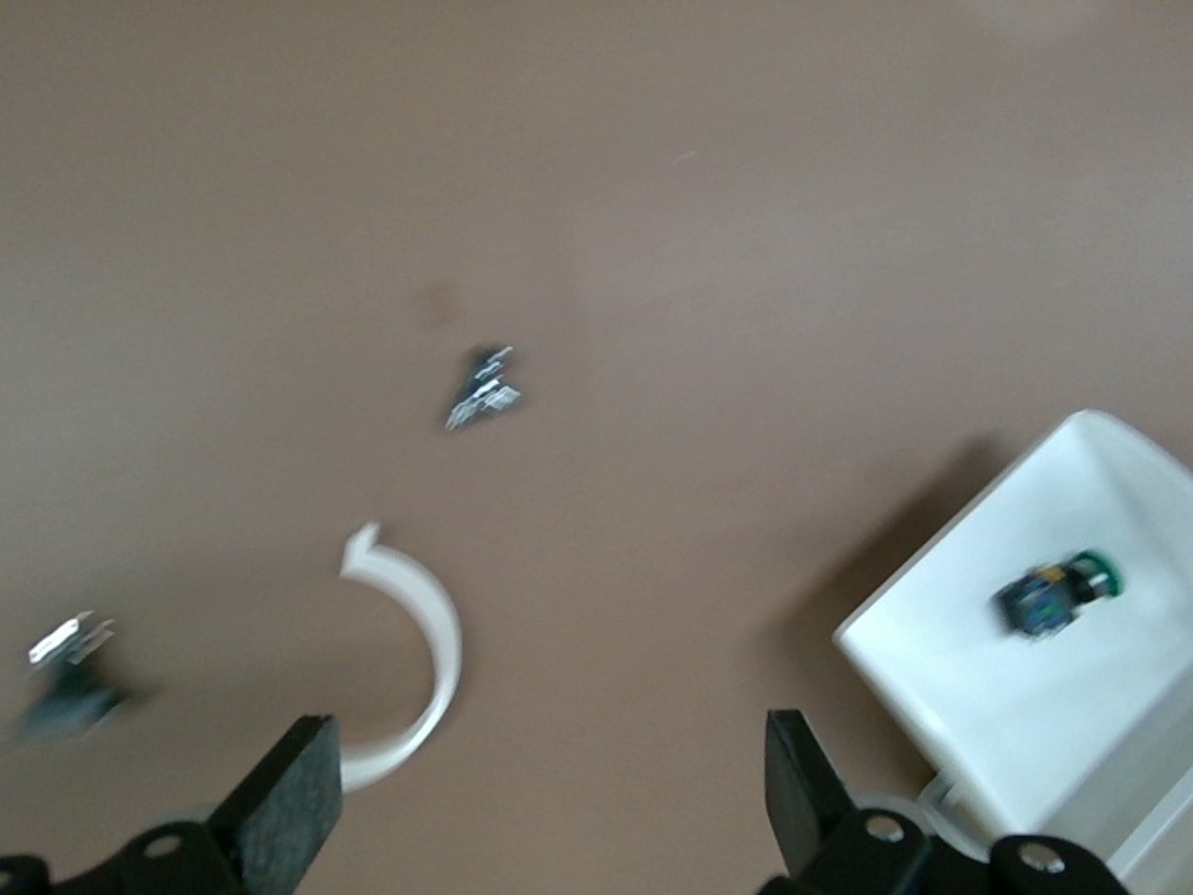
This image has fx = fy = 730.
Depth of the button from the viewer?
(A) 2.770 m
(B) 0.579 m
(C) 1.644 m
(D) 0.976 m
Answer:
B
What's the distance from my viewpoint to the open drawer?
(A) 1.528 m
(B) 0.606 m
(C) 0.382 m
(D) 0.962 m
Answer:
B
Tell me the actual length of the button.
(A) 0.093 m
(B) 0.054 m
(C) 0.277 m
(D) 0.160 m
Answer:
A
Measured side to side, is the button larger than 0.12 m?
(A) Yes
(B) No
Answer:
B
